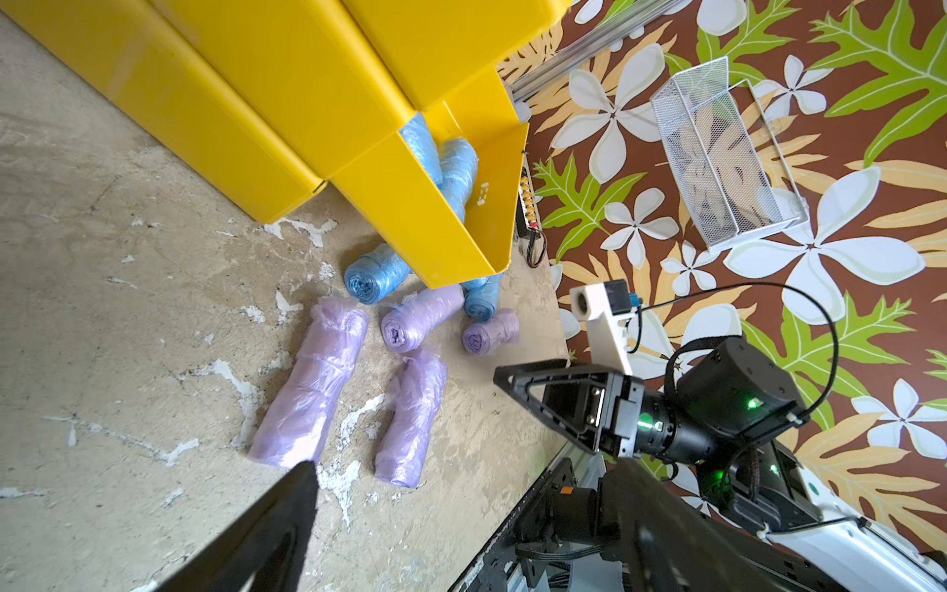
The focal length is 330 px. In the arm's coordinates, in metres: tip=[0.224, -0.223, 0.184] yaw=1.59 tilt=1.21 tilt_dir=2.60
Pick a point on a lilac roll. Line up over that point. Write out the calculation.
Lilac roll: pixel (294, 428)
Spot straight below the gripper: (218, 469)
Error right in the picture ~ 0.022 m
Error up in the picture ~ 0.021 m
Picture right, in the arm's axes = (cos(yaw), sin(yaw)) = (cos(1.59), sin(1.59)) = (-0.019, 1.000)
Picture up, in the arm's axes = (-sin(yaw), cos(yaw)) = (-1.000, -0.019)
Move = error right * picture right + error up * picture up = 0.022 * (-0.019, 1.000) + 0.021 * (-1.000, -0.019) = (-0.021, 0.022) m
New position = tip + move = (0.224, -0.223) + (-0.021, 0.022) = (0.203, -0.201) m
Length of the move = sqrt((-0.021)**2 + 0.022**2) = 0.030 m
Lined up to begin with (within 0.02 m)? 0.030 >= 0.02, so no
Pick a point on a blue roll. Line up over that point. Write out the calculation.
Blue roll: pixel (380, 270)
Spot straight below the gripper: (218, 469)
Error right in the picture ~ 0.064 m
Error up in the picture ~ 0.135 m
Picture right, in the arm's axes = (cos(yaw), sin(yaw)) = (cos(1.59), sin(1.59)) = (-0.019, 1.000)
Picture up, in the arm's axes = (-sin(yaw), cos(yaw)) = (-1.000, -0.019)
Move = error right * picture right + error up * picture up = 0.064 * (-0.019, 1.000) + 0.135 * (-1.000, -0.019) = (-0.136, 0.061) m
New position = tip + move = (0.224, -0.223) + (-0.136, 0.061) = (0.088, -0.162) m
Length of the move = sqrt((-0.136)**2 + 0.061**2) = 0.149 m
Lined up to begin with (within 0.02 m)? 0.149 >= 0.02, so no
